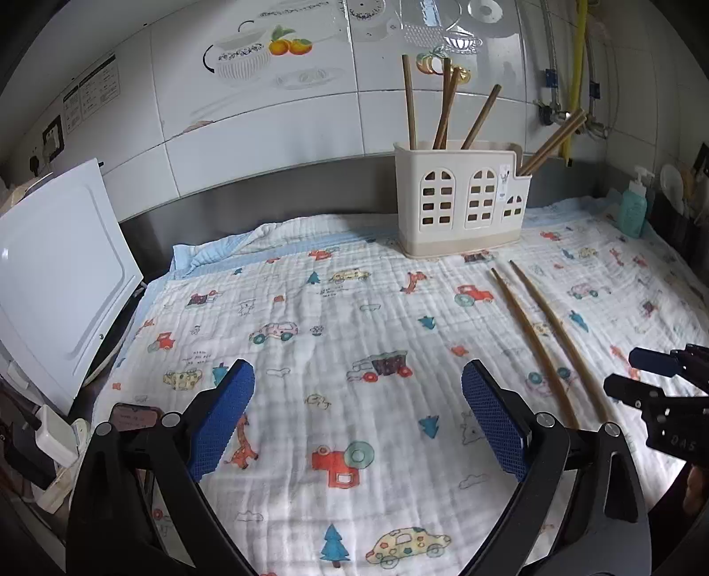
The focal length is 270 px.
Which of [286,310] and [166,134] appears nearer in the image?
[286,310]

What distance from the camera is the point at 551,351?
20.5 cm

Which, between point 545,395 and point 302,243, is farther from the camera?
point 302,243

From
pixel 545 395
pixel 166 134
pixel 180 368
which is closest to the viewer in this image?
pixel 545 395

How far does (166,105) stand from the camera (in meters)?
0.29

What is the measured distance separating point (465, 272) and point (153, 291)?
0.46 metres

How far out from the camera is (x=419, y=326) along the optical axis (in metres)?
0.26

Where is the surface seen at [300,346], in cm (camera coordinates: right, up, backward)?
(-5.5, -5.7, -25.1)

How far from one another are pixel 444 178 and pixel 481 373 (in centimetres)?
25.3

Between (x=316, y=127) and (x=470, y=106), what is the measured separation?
0.27m

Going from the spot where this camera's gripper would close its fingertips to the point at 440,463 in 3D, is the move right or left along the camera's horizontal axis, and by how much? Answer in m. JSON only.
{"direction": "right", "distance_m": 0.057}

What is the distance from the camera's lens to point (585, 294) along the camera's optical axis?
0.26 metres

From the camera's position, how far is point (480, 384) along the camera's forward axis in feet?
0.31

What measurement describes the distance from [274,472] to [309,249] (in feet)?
1.00

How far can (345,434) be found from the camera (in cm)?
17.8

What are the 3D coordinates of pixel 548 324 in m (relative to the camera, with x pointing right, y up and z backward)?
(0.197, -0.040, -0.231)

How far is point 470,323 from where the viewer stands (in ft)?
0.83

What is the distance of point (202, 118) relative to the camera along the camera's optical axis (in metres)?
0.32

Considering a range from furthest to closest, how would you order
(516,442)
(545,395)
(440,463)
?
(545,395)
(440,463)
(516,442)

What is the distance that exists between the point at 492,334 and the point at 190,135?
1.660 ft

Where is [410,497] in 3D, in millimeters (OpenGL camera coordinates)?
(34, -136, -135)

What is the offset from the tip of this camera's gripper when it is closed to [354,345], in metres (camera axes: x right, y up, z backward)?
(-0.003, -0.020, -0.116)

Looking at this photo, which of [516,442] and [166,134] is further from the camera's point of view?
[166,134]

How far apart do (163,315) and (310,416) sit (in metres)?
0.27

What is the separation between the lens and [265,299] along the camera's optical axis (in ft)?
1.03

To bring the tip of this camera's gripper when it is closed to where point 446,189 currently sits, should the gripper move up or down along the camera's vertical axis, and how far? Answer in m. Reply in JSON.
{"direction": "up", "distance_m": 0.149}

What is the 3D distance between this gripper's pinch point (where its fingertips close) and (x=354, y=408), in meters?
0.09
